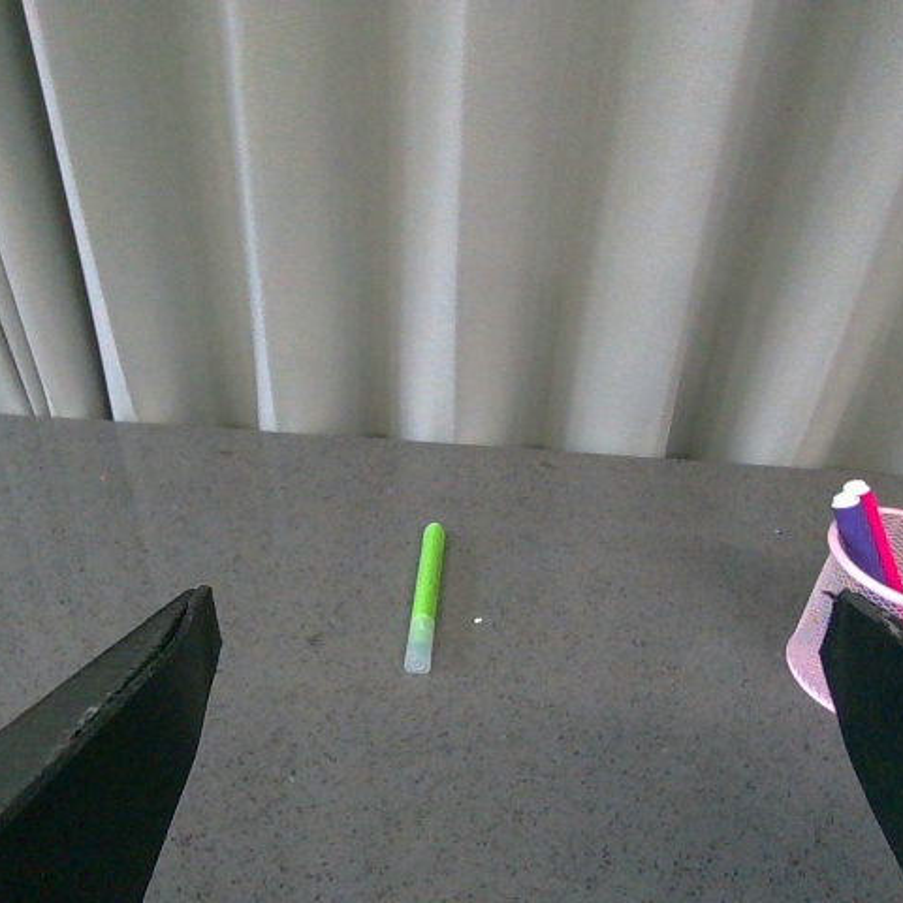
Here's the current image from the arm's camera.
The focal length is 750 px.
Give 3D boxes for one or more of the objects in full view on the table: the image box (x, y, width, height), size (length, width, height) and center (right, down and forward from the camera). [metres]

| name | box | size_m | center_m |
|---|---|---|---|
| green marker | [404, 523, 42, 150] | [0.125, 0.016, 0.017] | [-0.016, 0.096, 0.501] |

